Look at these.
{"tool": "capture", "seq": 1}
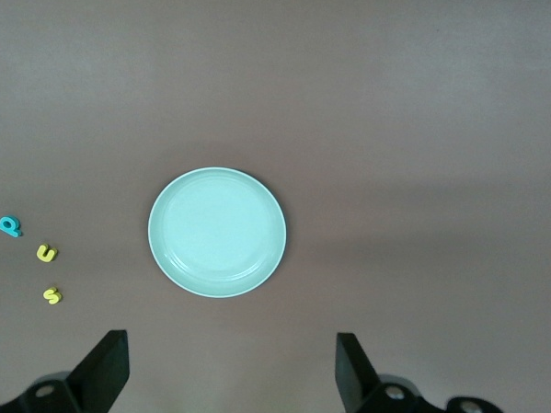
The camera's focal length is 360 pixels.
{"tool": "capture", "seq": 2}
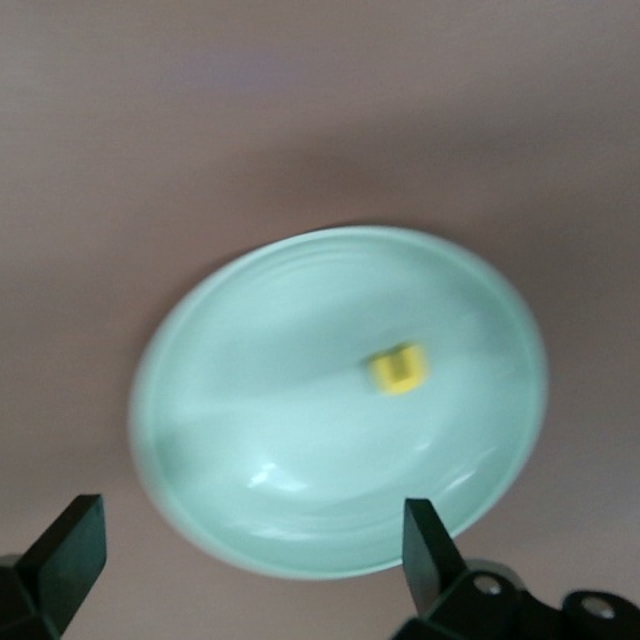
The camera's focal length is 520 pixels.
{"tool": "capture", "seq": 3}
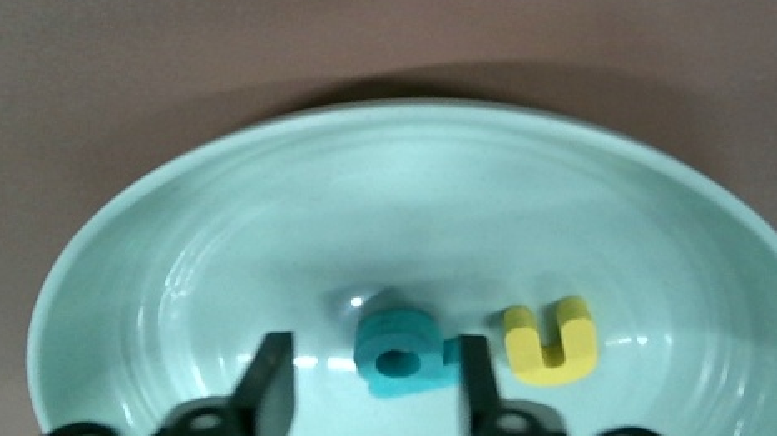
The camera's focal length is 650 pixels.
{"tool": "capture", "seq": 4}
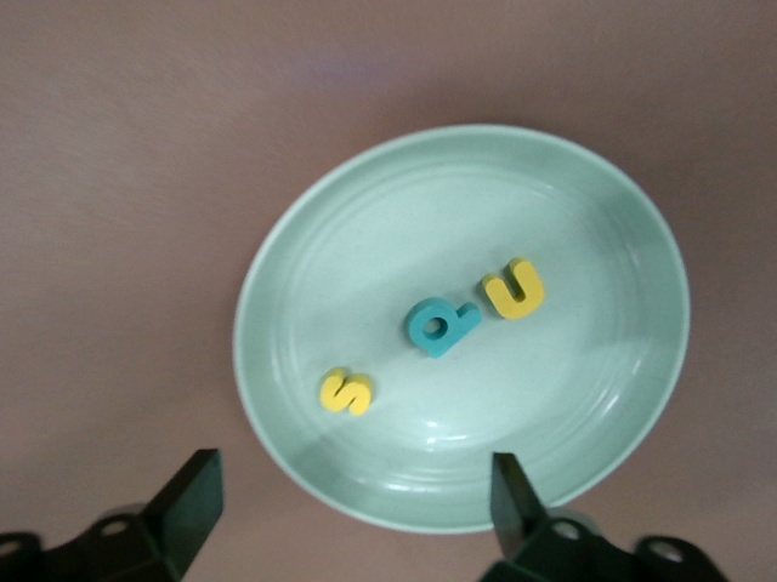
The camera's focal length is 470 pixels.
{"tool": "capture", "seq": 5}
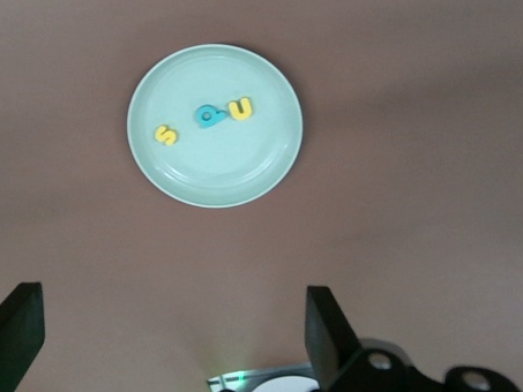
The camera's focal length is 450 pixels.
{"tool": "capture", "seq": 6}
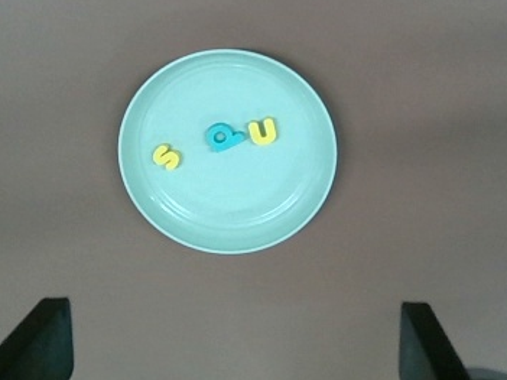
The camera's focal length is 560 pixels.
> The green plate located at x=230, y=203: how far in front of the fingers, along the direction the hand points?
About 37.3 centimeters.
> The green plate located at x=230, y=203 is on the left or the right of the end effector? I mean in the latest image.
Going by the photo, left.
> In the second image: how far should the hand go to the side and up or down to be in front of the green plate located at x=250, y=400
Approximately 1.0 centimeters left and 0.8 centimeters up.
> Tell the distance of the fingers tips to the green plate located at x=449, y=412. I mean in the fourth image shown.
Looks like 8.7 centimeters.
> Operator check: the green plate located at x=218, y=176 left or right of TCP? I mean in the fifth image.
Right for the green plate located at x=218, y=176.
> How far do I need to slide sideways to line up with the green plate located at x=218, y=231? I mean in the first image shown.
It's 4.6 centimeters left.
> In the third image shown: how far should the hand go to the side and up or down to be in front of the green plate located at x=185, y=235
Move 4.5 centimeters left and 3.8 centimeters up to align with the green plate located at x=185, y=235.
